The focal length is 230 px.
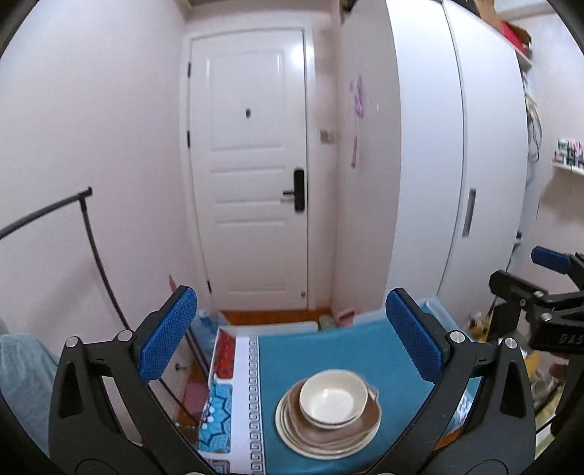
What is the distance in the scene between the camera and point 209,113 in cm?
94.5

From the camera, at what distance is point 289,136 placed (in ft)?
3.442

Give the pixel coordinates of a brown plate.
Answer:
(367,420)

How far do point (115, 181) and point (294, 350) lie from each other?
66.7 centimetres

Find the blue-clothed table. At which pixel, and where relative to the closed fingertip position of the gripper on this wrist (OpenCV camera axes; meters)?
[329, 351], offset (0.087, 0.241, 0.321)

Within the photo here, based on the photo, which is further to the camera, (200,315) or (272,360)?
(200,315)

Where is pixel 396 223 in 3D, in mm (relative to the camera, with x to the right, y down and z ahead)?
(321, -18, 628)

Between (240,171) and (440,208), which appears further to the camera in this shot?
(240,171)

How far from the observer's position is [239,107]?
0.962m

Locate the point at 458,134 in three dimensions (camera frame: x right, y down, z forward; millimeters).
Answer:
(557, -317, 540)

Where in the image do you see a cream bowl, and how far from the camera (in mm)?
[332,398], 306 mm

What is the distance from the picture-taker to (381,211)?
71.5 centimetres

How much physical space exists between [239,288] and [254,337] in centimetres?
83.0

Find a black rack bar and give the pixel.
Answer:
(91, 235)

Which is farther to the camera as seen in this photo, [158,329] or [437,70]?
[437,70]

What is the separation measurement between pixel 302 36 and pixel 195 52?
56.4 centimetres

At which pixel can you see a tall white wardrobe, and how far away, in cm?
(456, 164), 57.4 cm

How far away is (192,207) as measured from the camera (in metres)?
1.084

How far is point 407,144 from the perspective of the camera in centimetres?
55.0

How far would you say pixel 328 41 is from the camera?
34.85 inches

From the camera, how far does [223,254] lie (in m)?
1.203

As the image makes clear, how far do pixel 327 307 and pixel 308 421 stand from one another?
1.227 metres

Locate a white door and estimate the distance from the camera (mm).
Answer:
[252,164], 1069 mm
